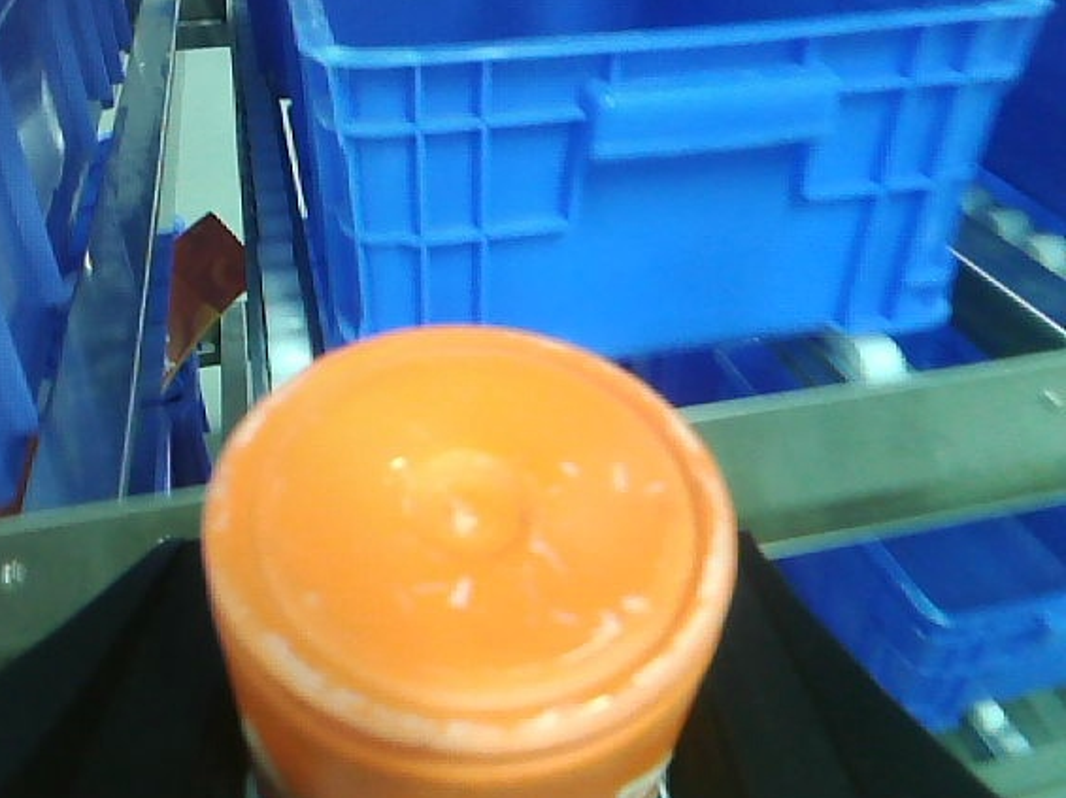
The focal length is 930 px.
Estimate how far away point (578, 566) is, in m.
0.081
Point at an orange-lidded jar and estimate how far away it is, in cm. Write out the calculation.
Location: (472, 544)
Edges: (206, 575), (736, 575)
Span in pixels = 736 − 206 = 530 px
Real span ≈ 4.7 cm
Depth = focal length × real span ÷ span in pixels = 930 × 4.7 ÷ 530 = 8.2 cm
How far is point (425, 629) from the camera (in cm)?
7.6
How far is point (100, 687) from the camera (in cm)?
8.2
